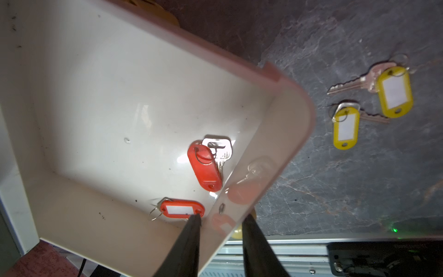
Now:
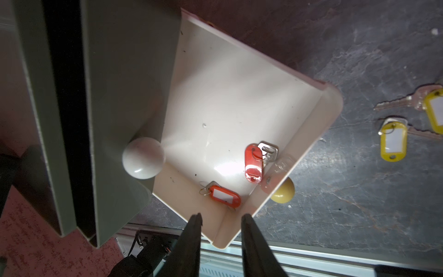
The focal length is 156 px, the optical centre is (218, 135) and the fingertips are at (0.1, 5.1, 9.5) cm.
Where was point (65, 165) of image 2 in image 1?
out of view
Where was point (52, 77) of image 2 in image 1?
out of view
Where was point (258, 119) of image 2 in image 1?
[195, 118]
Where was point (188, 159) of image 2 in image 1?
[121, 183]
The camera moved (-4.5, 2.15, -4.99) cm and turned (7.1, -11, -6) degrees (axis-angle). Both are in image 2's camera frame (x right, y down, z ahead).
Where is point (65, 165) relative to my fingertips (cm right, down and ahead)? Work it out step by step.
In image 1: out of view, so can't triangulate
Depth by eye ≈ 10.8 cm
Right of the camera ≈ -10.6 cm
Down from the camera ≈ 1.9 cm
Offset = (right, down, depth) − fingertips = (-10.6, 1.9, 10.8) − (0.1, 5.1, 9.5) = (-10.7, -3.2, 1.3) cm
Would the fingertips close on that exact spot? no
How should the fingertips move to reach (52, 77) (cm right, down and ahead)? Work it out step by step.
In image 1: out of view, so can't triangulate
Depth by eye ≈ 8.1 cm
Right of the camera ≈ -8.7 cm
Down from the camera ≈ -2.8 cm
Offset = (right, down, depth) − fingertips = (-8.7, -2.8, 8.1) − (0.1, 5.1, 9.5) = (-8.8, -7.9, -1.4) cm
Would the fingertips close on that exact spot? no
